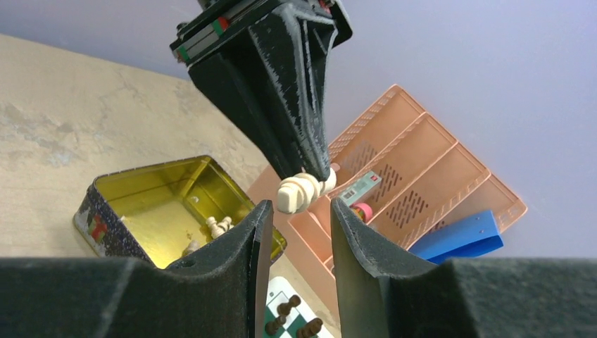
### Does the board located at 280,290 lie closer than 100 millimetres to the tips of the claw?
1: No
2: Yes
1

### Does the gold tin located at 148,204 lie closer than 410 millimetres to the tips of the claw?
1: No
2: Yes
2

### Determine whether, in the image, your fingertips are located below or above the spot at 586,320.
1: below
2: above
2

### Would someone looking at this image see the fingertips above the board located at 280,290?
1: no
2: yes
2

